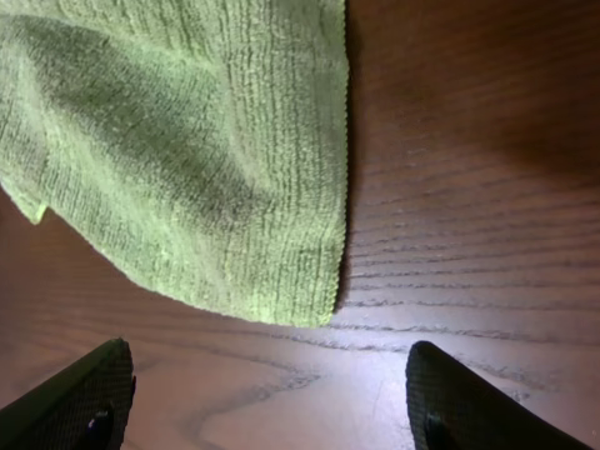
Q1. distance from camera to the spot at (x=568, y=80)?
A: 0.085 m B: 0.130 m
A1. B

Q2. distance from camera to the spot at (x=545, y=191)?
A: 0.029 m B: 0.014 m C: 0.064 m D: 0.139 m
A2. D

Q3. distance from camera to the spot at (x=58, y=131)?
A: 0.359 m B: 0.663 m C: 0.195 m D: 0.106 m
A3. C

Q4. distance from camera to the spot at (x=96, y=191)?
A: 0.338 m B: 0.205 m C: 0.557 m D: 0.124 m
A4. B

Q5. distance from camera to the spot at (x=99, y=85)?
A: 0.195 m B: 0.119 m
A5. A

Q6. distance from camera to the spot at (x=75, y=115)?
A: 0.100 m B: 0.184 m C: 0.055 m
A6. B

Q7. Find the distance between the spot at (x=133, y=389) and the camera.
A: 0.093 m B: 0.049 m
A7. A

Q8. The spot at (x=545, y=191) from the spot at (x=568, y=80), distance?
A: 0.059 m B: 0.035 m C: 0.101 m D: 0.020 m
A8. B

